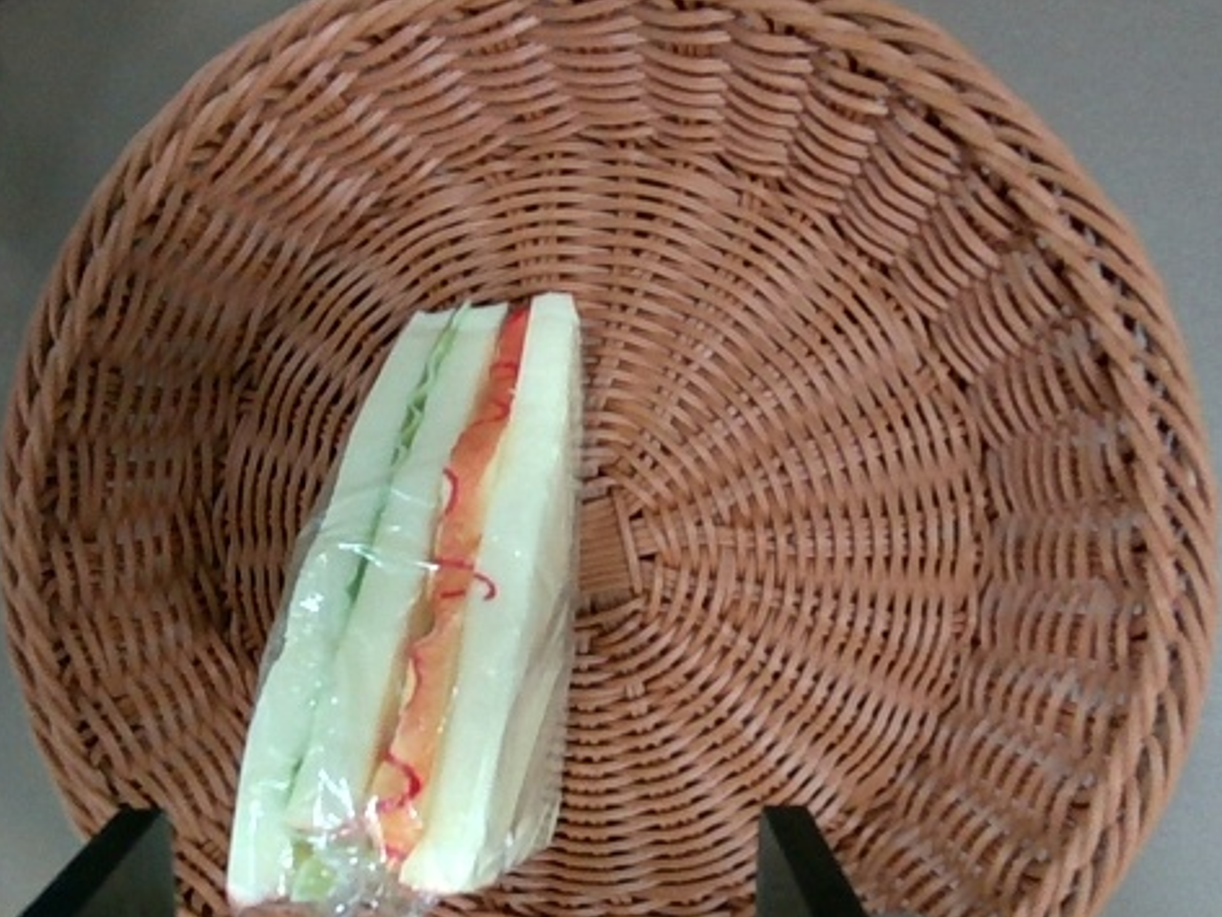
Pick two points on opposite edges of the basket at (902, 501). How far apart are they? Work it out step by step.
True size ≈ 28.9 cm
Edges: (30, 701), (1172, 320)
Apparent size = √((1172 - 30)² + (701 - 320)²) = 1204 px
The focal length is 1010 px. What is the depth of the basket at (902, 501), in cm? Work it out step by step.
Distance from the camera = focal length · true size / apparent size = 1010 · 28.9 / 1204 = 24.2 cm
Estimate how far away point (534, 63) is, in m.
0.246
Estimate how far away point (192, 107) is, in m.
0.237
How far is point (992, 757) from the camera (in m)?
0.254
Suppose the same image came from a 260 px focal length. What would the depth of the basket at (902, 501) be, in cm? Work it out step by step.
Distance from the camera = focal length · true size / apparent size = 260 · 28.9 / 1204 = 6.2 cm
